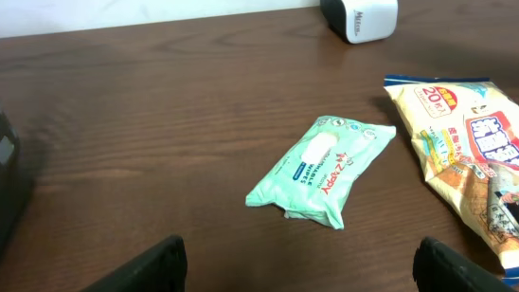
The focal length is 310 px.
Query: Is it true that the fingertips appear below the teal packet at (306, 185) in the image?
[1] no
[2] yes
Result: [2]
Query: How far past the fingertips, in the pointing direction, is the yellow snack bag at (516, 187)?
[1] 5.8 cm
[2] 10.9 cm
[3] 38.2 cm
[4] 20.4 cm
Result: [2]
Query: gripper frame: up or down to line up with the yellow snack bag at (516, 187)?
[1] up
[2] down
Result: [2]
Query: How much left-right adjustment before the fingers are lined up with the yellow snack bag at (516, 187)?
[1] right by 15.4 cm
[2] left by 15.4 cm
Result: [1]
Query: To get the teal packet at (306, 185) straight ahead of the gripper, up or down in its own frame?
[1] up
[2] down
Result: [2]
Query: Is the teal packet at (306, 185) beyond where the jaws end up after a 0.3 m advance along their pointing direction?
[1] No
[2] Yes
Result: [1]
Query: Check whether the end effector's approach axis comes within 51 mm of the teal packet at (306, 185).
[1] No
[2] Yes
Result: [1]
